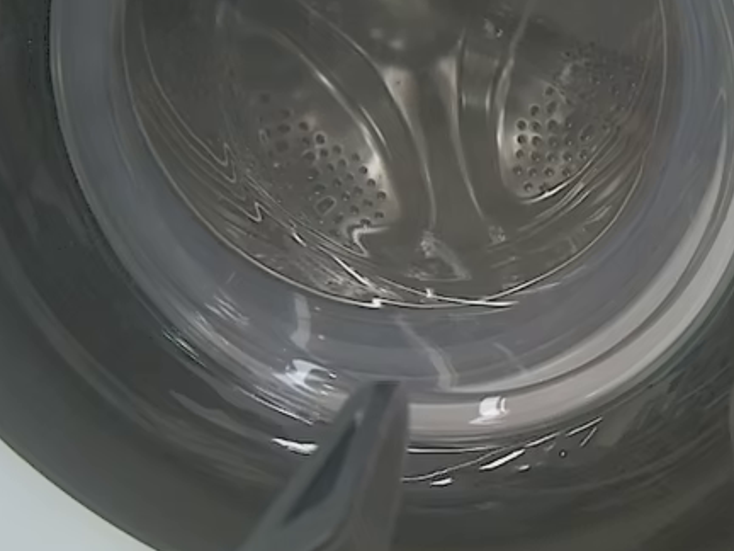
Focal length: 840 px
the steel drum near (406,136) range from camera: 42.2 cm
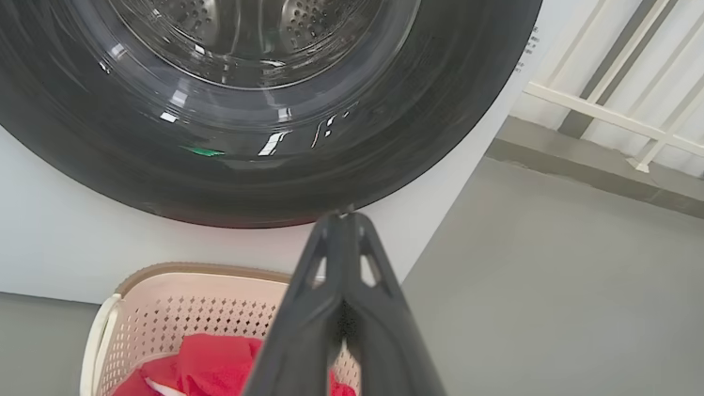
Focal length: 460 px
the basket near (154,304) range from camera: 50.4 cm
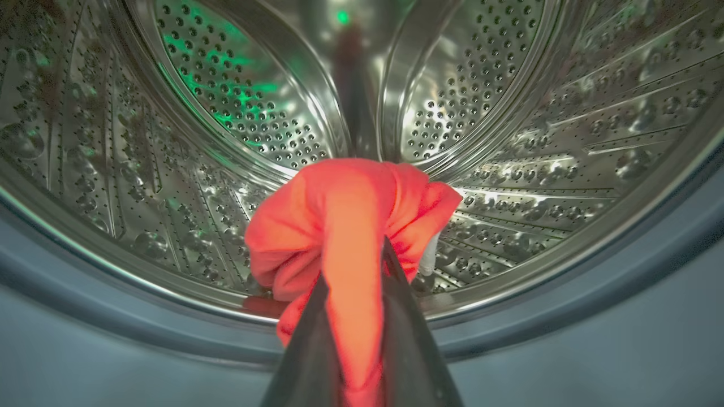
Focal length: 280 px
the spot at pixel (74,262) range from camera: 13.9 cm
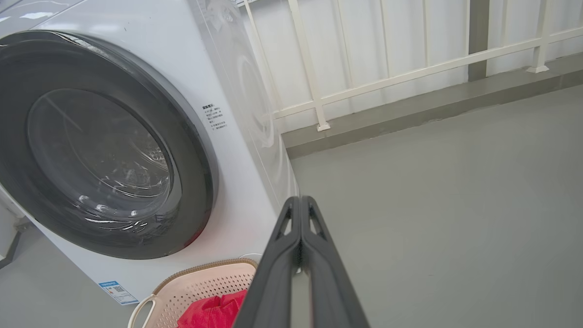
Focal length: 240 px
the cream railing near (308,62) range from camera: 107.0 cm
